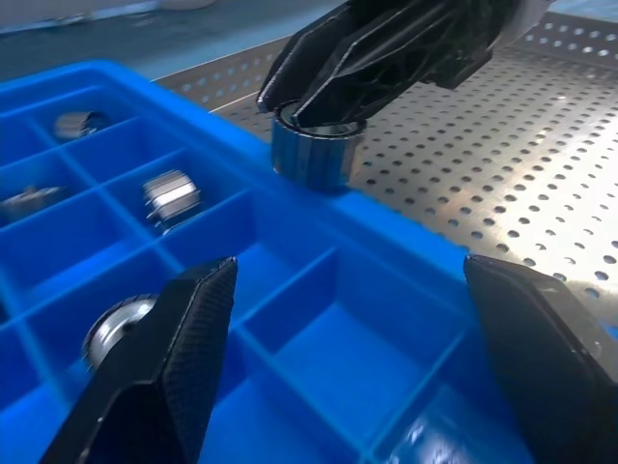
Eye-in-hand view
the point at (586, 46) depth - 39.7 cm.
the point at (207, 389) depth - 7.7 cm.
the point at (167, 329) depth - 6.8 cm.
the point at (246, 165) depth - 17.7 cm.
the point at (10, 337) depth - 13.3 cm.
the point at (457, 418) depth - 13.3 cm.
point-to-point distance the point at (10, 337)–the point at (207, 389) - 10.3 cm.
range the point at (457, 418) to the point at (521, 50) - 45.2 cm.
